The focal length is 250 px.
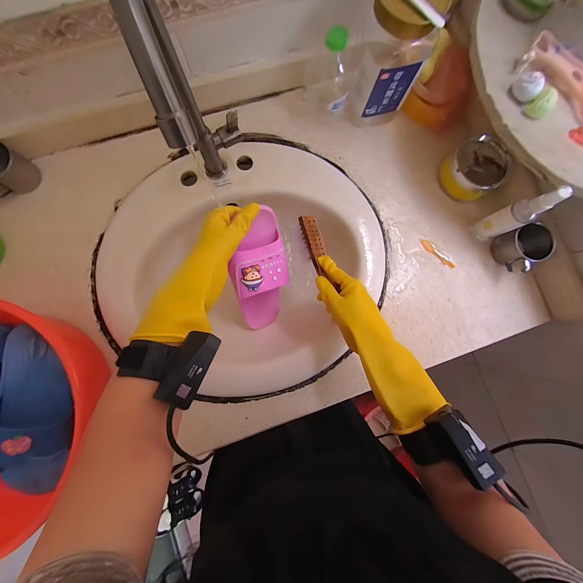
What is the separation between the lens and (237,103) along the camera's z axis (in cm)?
48.1

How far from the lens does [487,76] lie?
1.131 ft

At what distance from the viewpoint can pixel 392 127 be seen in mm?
490

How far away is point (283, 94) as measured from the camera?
19.05 inches

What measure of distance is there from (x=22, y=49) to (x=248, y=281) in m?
0.415

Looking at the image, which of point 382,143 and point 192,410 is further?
point 382,143

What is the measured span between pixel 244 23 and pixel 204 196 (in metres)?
0.271

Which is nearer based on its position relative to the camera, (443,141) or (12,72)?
(12,72)

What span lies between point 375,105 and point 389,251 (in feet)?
0.842

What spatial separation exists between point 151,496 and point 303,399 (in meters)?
0.262

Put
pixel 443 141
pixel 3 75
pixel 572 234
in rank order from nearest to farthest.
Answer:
1. pixel 3 75
2. pixel 572 234
3. pixel 443 141

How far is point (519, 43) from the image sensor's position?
1.157ft

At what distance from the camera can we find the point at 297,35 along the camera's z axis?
0.416m

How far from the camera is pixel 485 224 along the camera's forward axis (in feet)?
1.461

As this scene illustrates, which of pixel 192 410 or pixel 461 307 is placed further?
pixel 461 307

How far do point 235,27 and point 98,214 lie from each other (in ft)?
1.265

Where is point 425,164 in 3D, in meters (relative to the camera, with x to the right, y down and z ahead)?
(0.263, -0.249, 0.489)

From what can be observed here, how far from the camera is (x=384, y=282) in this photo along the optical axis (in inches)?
17.84

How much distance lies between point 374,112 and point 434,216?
0.221 metres

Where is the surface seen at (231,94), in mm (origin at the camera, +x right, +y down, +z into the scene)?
(-113, -370, 466)

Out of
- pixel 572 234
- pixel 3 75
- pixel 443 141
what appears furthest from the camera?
pixel 443 141

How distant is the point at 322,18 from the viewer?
401mm

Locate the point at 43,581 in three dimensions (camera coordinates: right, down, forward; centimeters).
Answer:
(-13.4, 15.6, 13.4)
